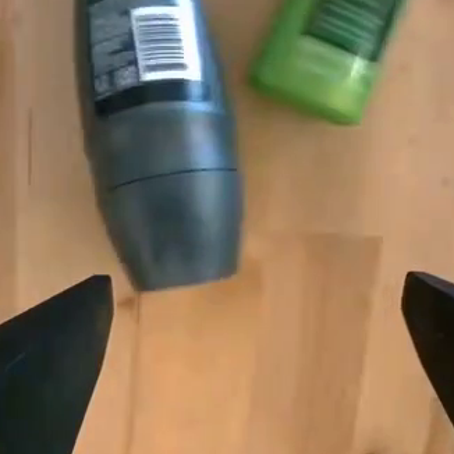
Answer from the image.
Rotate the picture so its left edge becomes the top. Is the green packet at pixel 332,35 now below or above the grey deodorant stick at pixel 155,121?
below
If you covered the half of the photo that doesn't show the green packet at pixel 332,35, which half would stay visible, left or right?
right
